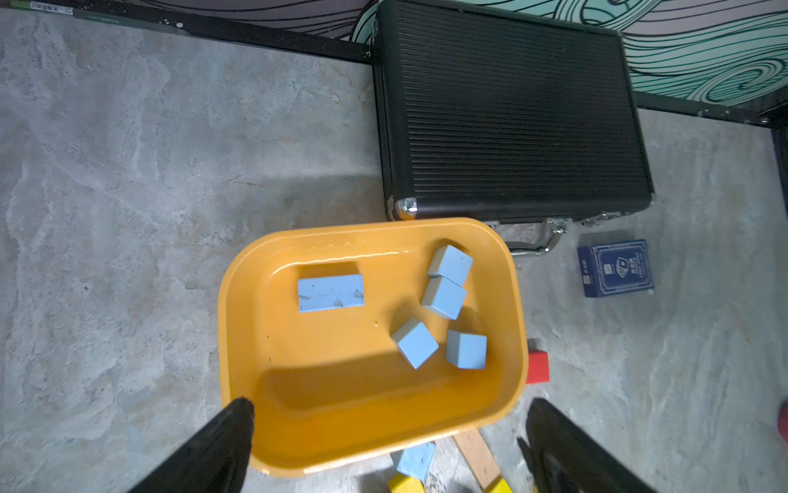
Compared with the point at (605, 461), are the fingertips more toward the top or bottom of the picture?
top
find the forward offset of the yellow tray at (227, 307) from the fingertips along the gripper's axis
97 millimetres
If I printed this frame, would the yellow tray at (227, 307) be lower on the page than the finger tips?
no
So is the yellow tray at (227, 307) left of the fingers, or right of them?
left
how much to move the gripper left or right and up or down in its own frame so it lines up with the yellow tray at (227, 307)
116 millimetres to the left, 36 millimetres down
